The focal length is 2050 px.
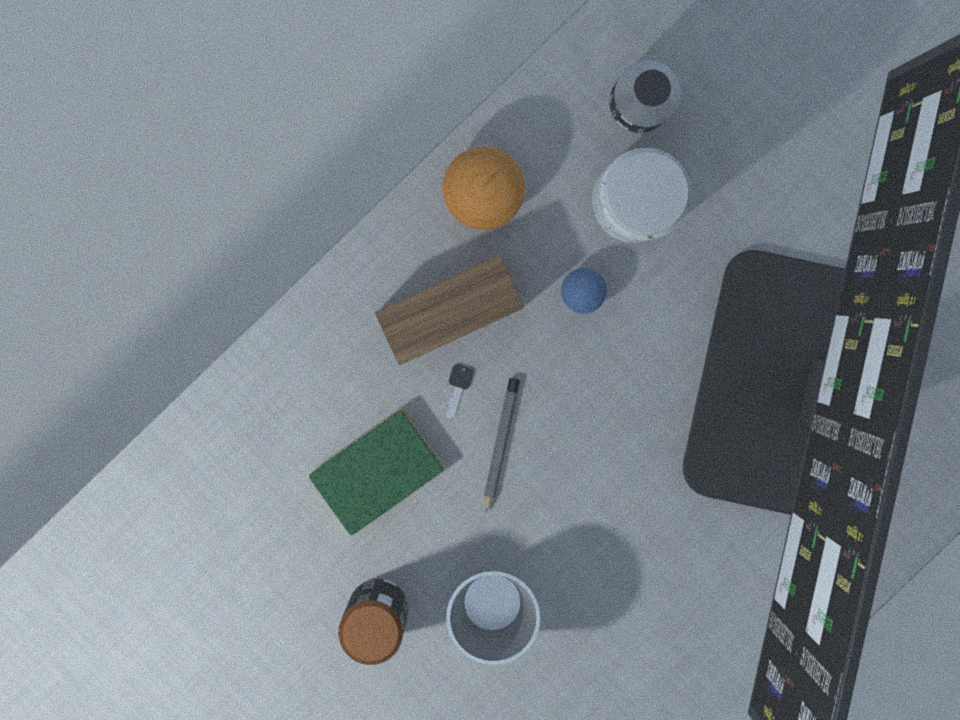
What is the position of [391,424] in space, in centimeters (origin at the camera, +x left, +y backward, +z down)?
(7.6, -177.0, 5.6)

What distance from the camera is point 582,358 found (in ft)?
5.880

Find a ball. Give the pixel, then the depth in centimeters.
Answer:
(584,290), 175.0 centimeters

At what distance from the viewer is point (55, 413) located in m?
2.555

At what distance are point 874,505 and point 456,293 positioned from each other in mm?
489

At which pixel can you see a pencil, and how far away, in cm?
(501, 441), 178.5 cm

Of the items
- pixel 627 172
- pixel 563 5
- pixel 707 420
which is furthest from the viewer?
pixel 563 5

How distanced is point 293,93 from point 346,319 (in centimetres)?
81.5

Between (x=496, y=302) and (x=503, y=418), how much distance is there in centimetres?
11.3

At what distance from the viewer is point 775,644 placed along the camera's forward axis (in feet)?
5.291

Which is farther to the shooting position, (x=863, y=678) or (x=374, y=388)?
(x=863, y=678)

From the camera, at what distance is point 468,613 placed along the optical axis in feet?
5.891

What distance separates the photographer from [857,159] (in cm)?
178.7

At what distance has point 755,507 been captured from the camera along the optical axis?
178.9 cm

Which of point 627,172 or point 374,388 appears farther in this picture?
point 374,388

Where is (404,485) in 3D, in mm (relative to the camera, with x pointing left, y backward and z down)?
(65, -1772, 109)

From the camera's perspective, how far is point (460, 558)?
1.798 meters

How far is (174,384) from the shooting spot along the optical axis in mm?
2554

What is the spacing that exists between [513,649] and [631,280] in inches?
13.24
